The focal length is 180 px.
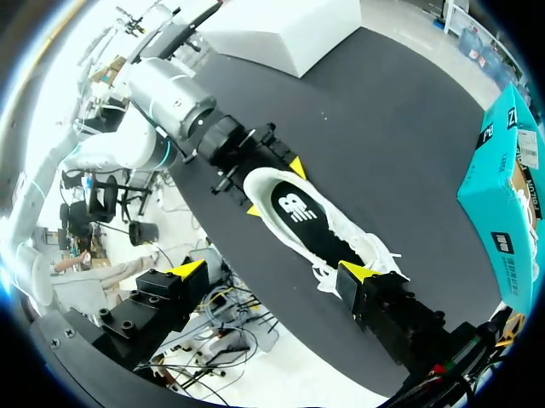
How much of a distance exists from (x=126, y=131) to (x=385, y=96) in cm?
47.7

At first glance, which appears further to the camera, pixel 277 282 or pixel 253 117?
pixel 253 117

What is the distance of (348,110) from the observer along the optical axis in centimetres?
29.2

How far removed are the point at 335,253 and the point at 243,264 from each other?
0.604ft

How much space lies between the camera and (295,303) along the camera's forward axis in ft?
0.968

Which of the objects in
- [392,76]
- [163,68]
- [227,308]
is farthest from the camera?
[227,308]

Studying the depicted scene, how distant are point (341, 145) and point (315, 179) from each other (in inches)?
3.06

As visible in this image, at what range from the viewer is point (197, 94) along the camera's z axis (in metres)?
0.225

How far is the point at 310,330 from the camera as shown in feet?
0.908

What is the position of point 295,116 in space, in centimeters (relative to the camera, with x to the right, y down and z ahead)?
(4.4, -16.6, 33.1)

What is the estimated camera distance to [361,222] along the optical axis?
27.0 cm

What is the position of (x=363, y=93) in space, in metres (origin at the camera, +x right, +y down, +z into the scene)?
(0.180, -0.212, 0.282)

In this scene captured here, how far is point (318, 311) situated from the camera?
0.277 meters

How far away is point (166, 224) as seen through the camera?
1.541 meters

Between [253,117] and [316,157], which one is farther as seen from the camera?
[253,117]

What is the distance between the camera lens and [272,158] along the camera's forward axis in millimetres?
337

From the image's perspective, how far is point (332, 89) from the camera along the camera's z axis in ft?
1.005

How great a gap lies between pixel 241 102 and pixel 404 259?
0.475m

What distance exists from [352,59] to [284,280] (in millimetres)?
498

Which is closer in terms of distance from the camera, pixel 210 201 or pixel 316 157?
pixel 316 157

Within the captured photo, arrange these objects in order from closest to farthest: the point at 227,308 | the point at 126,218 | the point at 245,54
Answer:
1. the point at 245,54
2. the point at 227,308
3. the point at 126,218

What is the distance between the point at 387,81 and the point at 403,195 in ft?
0.810

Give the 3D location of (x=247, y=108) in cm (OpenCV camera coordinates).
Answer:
(-5.9, -21.2, 37.7)
